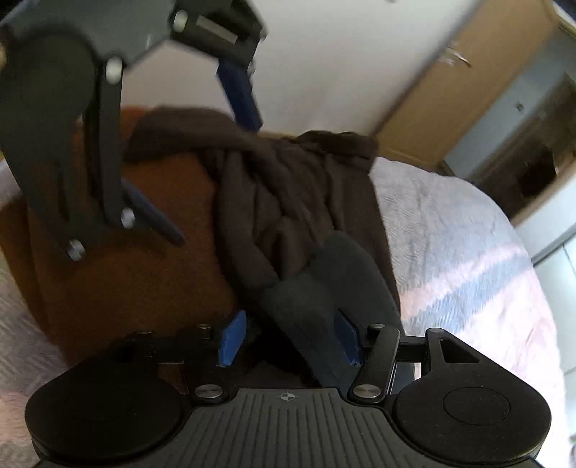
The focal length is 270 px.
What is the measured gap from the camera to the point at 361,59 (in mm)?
766

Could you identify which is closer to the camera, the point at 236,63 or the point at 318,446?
the point at 318,446

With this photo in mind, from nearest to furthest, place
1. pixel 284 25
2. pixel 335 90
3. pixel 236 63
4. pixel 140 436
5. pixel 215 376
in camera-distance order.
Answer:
pixel 140 436 → pixel 215 376 → pixel 236 63 → pixel 284 25 → pixel 335 90

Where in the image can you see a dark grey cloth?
(324,274)

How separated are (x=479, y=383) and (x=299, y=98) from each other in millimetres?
1031

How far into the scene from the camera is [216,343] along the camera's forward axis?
8.3cm

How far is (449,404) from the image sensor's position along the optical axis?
0.156ft

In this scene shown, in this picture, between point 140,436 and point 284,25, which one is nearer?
point 140,436

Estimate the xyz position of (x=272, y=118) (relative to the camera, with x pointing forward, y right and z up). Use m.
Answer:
(0.949, -0.076, 0.515)

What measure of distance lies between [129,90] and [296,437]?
38.88 inches

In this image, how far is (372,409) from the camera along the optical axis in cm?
5.1

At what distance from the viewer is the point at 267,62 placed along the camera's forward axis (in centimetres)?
72.5

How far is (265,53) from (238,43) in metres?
0.774

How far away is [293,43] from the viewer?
674mm

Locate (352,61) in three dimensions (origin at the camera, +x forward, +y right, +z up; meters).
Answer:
(0.770, 0.218, 0.680)

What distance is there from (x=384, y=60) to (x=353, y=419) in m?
1.097

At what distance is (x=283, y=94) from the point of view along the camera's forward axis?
2.809 feet

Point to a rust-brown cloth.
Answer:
[119,245]

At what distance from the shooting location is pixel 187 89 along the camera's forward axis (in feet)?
2.391
